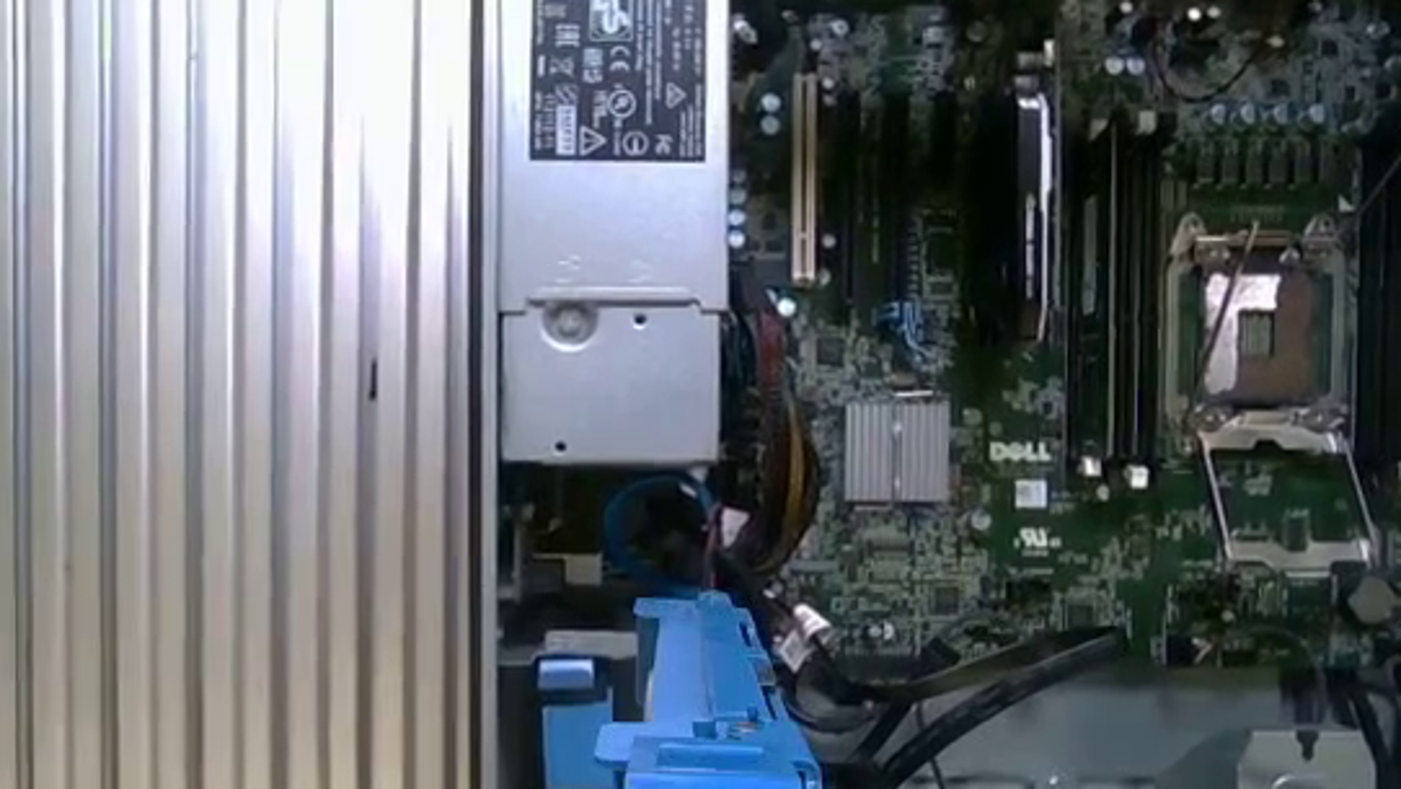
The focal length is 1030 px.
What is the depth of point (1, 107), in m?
0.455
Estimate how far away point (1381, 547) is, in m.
0.431
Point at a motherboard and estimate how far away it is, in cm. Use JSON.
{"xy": [1079, 412], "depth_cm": 42.2}
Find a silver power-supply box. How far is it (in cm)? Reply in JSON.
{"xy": [606, 177], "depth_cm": 28.8}
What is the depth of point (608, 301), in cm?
28.9
